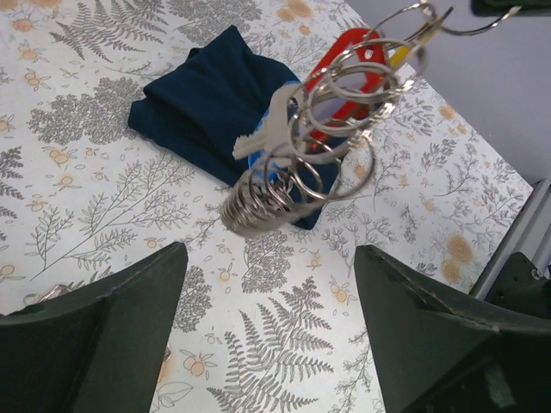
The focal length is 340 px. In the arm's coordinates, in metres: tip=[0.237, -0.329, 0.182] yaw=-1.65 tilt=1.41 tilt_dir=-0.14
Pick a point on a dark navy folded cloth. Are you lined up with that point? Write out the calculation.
Dark navy folded cloth: at (202, 94)
Spot straight below the gripper: (202, 324)
Error right in the picture ≈ -0.032 m
Error up in the picture ≈ 0.228 m
Picture right, in the arm's axes = (cos(yaw), sin(yaw)) = (cos(-1.65), sin(-1.65)) = (-0.079, -0.997)
Picture up, in the arm's axes = (-sin(yaw), cos(yaw)) = (0.997, -0.079)
Move = error right * picture right + error up * picture up = -0.032 * (-0.079, -0.997) + 0.228 * (0.997, -0.079) = (0.230, 0.014) m
New position = tip + move = (0.237, -0.329) + (0.230, 0.014) = (0.467, -0.315) m
Distance to move = sqrt(0.230^2 + 0.014^2) = 0.230 m
Lined up (within 0.02 m)? 0.230 >= 0.02, so no
